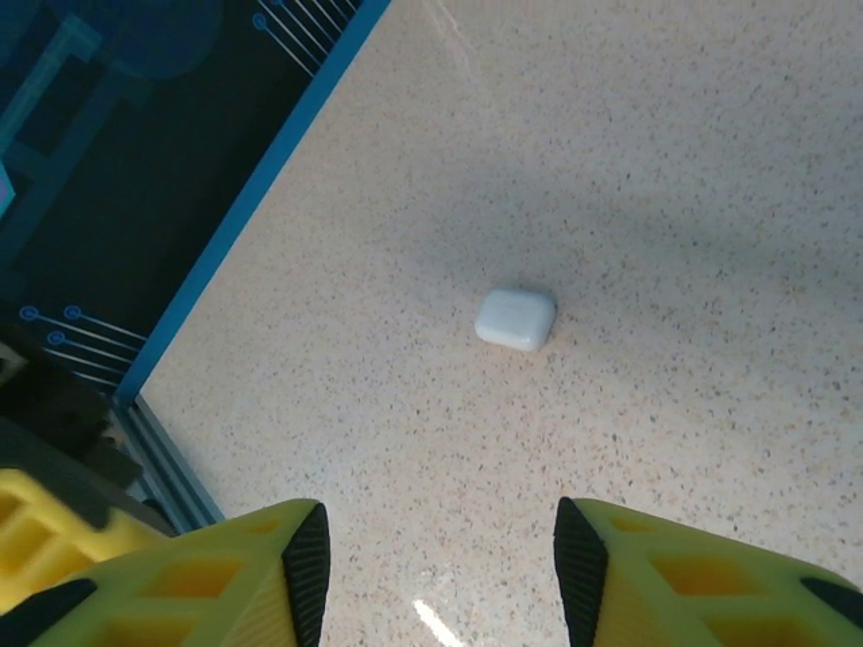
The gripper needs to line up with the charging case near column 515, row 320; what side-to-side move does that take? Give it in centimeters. Right: 5.8 centimeters.
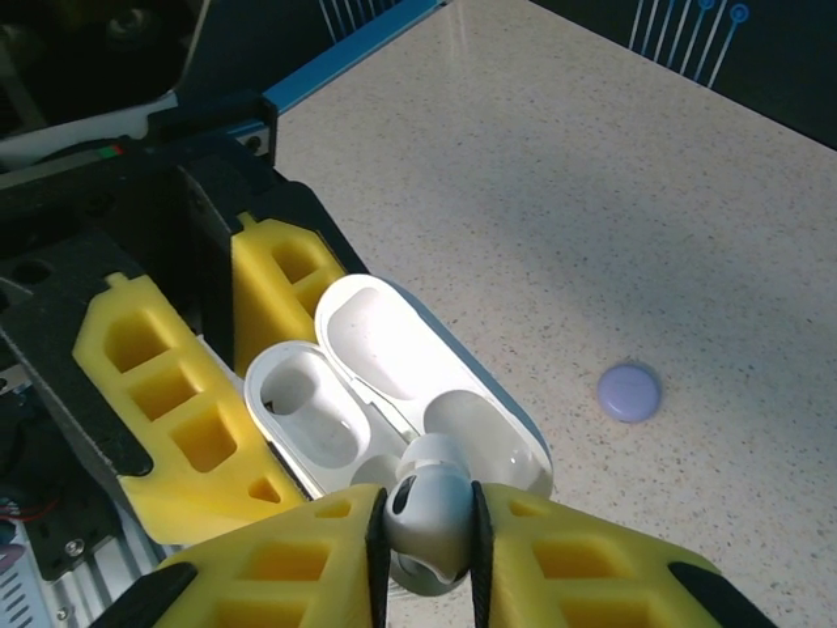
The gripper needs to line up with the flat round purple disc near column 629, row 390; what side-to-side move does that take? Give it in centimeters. Right: 16.8 centimeters.
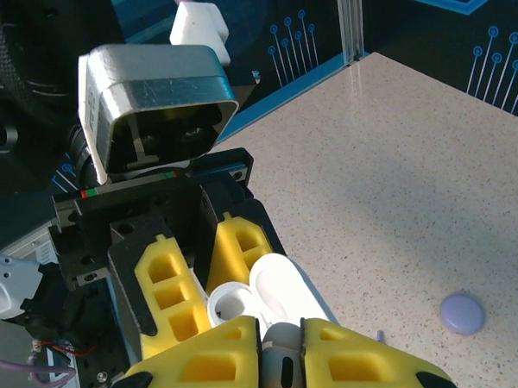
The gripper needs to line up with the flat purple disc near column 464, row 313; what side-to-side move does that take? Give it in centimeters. Right: 22.3 centimeters.
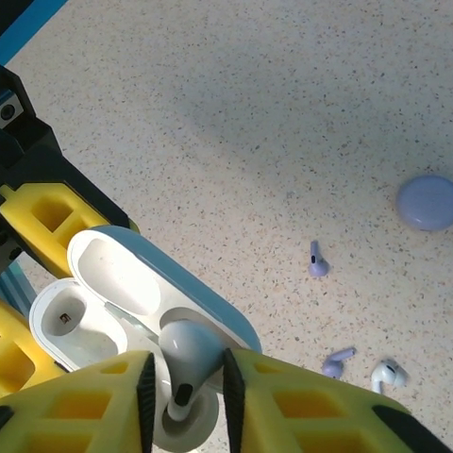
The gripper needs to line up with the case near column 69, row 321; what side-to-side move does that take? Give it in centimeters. Left: 3.4 centimeters.
